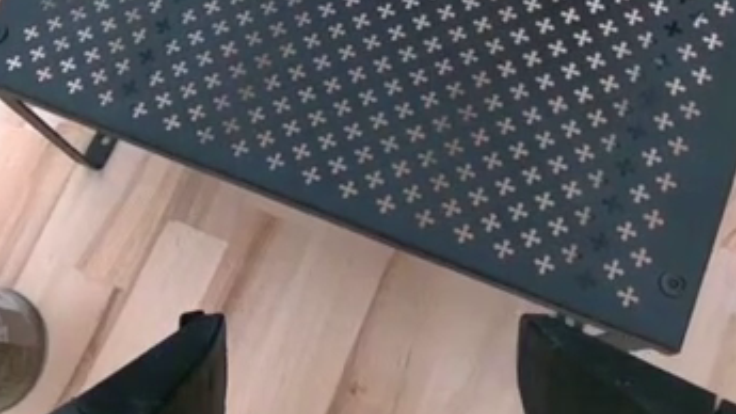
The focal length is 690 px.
Operator: The gripper won't move. Which way, right or left in this image, does the matt black perforated metal tray at pixel (491,105) have to travel to get in line with it?
(a) left
(b) right
Robot: (a)
Operator: Would advancing the gripper 20 in along its pointing direction leave the fingertips short of the point level with the matt black perforated metal tray at pixel (491,105)?
(a) Yes
(b) No
Robot: (b)
